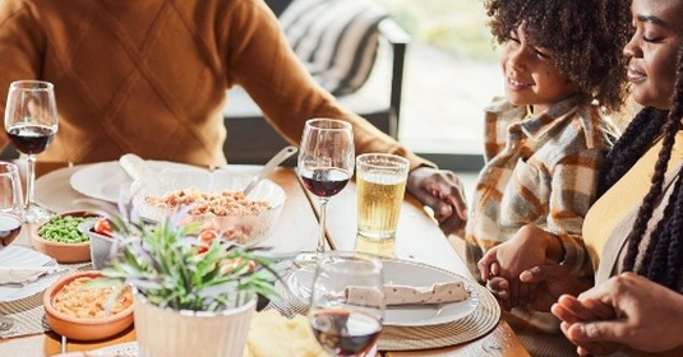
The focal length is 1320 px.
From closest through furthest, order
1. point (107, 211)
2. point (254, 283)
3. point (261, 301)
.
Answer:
point (254, 283)
point (261, 301)
point (107, 211)

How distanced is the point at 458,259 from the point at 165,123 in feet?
3.28

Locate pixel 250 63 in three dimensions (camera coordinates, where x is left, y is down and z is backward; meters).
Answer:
(0.21, -0.26, -2.99)

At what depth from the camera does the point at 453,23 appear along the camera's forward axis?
6817 mm

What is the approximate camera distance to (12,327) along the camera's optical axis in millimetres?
1690

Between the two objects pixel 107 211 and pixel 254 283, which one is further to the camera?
pixel 107 211

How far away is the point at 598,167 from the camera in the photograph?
2.29 metres

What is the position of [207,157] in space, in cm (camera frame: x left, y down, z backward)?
(31, -5, -300)

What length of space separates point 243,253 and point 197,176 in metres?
0.81

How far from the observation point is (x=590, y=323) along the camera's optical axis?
1.66 metres

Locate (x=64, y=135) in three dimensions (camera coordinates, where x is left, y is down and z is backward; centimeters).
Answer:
(63, -10, -296)

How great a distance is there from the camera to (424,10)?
677cm

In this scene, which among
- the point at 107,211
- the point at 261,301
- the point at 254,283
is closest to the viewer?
the point at 254,283

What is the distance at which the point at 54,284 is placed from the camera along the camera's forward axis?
1.75 m

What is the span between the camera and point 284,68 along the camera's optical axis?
2.97m

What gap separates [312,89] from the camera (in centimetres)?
295

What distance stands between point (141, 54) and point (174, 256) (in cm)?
156

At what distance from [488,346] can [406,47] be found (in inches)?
110

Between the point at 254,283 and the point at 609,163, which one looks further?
the point at 609,163

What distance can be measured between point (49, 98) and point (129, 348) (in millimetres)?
670

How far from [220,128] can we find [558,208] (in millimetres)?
1056

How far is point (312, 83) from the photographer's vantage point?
9.78ft
